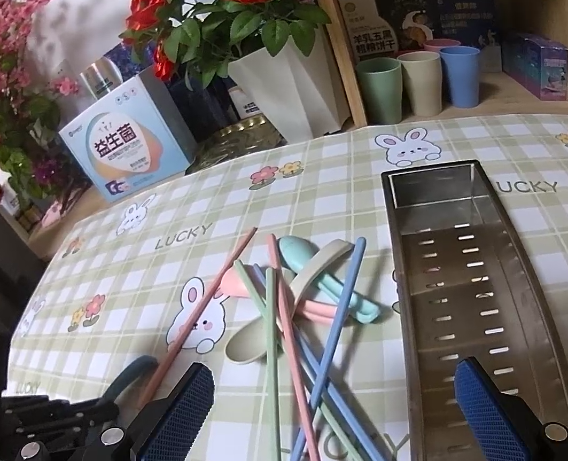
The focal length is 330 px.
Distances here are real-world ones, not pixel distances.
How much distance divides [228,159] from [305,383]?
0.50m

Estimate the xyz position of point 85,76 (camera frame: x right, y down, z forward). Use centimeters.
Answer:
(-49.7, -39.3, 64.3)

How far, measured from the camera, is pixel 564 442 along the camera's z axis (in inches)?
1.79

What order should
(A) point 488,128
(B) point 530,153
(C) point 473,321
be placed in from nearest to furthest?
(C) point 473,321 < (B) point 530,153 < (A) point 488,128

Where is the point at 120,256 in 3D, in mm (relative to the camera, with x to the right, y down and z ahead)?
(-255, 32, 468)

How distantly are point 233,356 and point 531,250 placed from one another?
26.3 centimetres

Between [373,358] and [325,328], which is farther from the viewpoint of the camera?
[325,328]

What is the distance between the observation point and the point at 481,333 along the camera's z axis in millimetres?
193

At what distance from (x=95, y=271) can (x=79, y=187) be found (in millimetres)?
677

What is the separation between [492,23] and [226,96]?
0.63 m

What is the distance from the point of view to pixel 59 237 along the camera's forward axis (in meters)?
0.80

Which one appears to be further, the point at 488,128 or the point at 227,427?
the point at 488,128

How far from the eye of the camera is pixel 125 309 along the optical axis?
366mm

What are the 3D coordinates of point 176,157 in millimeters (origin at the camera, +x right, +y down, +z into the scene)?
(-229, -158, 663)

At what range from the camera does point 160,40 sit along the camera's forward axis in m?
0.40

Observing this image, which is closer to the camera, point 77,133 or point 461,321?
point 461,321

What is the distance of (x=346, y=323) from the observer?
244mm

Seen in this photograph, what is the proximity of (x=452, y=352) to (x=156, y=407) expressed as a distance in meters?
0.19

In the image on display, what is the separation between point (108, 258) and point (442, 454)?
51.5 cm

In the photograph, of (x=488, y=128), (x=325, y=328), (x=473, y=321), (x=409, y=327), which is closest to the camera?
(x=409, y=327)

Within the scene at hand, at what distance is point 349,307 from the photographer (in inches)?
9.56

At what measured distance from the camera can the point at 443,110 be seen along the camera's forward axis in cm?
50.0

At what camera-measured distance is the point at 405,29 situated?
20.55 inches
